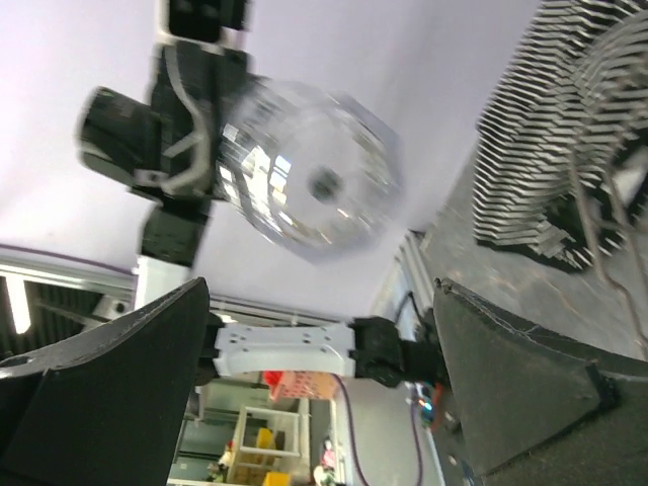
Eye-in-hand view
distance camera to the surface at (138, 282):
427 millimeters
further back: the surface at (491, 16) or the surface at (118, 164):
the surface at (491, 16)
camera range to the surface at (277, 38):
617 millimeters
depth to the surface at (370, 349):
545 millimeters
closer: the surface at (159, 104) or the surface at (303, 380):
the surface at (159, 104)
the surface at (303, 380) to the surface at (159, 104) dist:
896 millimeters
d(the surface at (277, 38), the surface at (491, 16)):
332 millimeters
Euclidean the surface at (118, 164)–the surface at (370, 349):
385 millimeters
